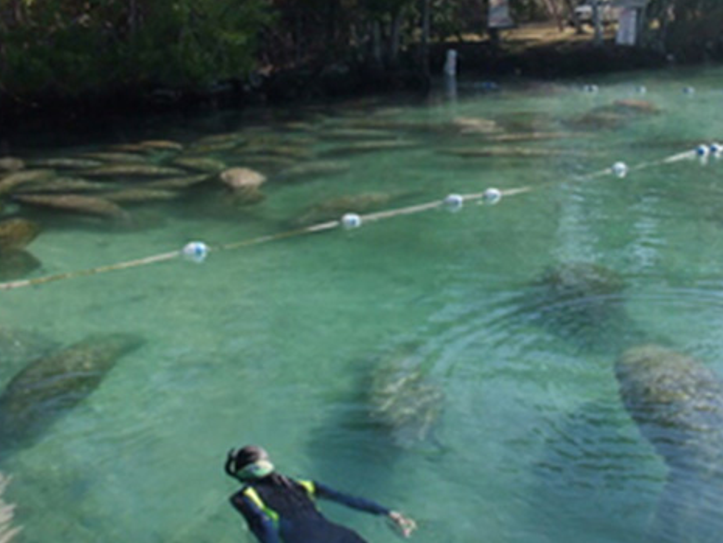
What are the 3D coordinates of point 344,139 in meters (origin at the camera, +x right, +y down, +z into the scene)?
(-0.32, -2.49, 18.40)

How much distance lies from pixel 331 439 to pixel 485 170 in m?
9.30

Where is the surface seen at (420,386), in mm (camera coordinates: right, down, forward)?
(416, 808, 6904)

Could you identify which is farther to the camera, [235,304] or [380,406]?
[235,304]

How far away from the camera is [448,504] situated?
214 inches

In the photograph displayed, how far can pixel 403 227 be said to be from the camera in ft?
37.8

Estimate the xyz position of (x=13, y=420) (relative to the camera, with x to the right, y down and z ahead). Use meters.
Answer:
(-2.34, 1.00, 6.64)

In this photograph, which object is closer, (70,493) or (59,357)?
(70,493)

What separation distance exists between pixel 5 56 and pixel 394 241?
12.4 m

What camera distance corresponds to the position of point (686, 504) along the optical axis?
5258 mm

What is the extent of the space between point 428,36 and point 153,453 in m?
24.0

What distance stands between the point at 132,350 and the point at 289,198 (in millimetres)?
5827

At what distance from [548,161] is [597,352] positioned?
333 inches

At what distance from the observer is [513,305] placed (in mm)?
8542

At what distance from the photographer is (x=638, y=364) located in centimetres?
687

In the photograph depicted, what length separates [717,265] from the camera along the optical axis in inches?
376

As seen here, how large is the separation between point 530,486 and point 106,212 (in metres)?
8.42

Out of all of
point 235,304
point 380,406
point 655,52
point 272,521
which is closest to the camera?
point 272,521

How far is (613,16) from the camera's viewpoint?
38397 millimetres

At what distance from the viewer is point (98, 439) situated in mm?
6378

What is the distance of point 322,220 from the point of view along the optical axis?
11.9 meters

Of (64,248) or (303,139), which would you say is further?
(303,139)

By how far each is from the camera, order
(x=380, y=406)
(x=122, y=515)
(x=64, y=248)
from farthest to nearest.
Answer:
(x=64, y=248), (x=380, y=406), (x=122, y=515)
